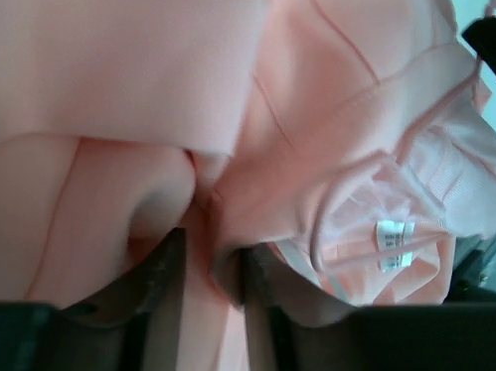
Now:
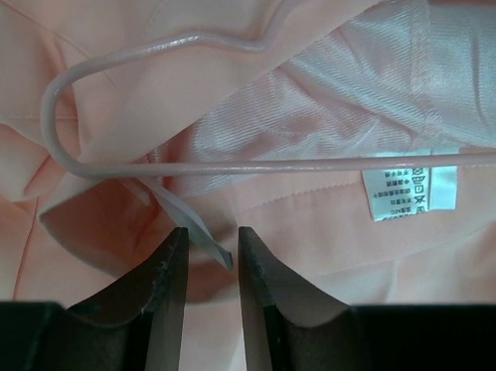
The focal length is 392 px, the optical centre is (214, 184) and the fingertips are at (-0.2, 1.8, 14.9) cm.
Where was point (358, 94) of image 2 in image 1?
[414, 184]
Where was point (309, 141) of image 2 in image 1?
[370, 210]
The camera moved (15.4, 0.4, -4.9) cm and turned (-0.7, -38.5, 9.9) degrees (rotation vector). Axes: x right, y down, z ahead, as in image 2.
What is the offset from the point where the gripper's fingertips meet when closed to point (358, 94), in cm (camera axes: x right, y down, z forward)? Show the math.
In image 1: (414, 184)
Lens distortion: small
Without the rotation = (414, 184) rotated by (0.7, 38.5, -9.9) degrees = (1063, 61)
Parallax in x = 1063 - 358 = 705 px
Pixels from centre = 1063 - 214 = 849 px
Depth = (focal length * move right - pixels from centre * move ahead) / parallax = (392 * 15.4 - 849 * (-4.9)) / 705 = (6036.8 - (-4160.1)) / 705 = 10196.9 / 705 = 14.5 cm
Right of the camera = (x - centre x) * depth / focal length = (358 - 214) * 14.5 / 392 = 5.3 cm
Down from the camera = (y - centre y) * depth / focal length = (94 - 184) * 14.5 / 392 = -3.3 cm
From the fingertips = (right, down, depth) - fingertips = (5.3, -3.3, 14.5) - (-0.2, 1.8, 14.9) = (5.5, -5.1, -0.4) cm
Between the fingers? no
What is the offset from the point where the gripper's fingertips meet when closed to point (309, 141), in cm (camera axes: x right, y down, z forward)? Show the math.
In image 1: (370, 210)
Lens distortion: small
Without the rotation = (370, 210) rotated by (0.7, 38.5, -9.9) degrees = (901, 137)
Parallax in x = 901 - 309 = 592 px
Pixels from centre = 901 - 214 = 687 px
Depth = (focal length * move right - pixels from centre * move ahead) / parallax = (392 * 15.4 - 687 * (-4.9)) / 592 = (6036.8 - (-3366.3)) / 592 = 9403.1 / 592 = 15.9 cm
Right of the camera = (x - centre x) * depth / focal length = (309 - 214) * 15.9 / 392 = 3.9 cm
Down from the camera = (y - centre y) * depth / focal length = (141 - 184) * 15.9 / 392 = -1.7 cm
From the fingertips = (right, down, depth) - fingertips = (3.9, -1.7, 15.9) - (-0.2, 1.8, 14.9) = (4.1, -3.5, 1.0) cm
Between the fingers? no
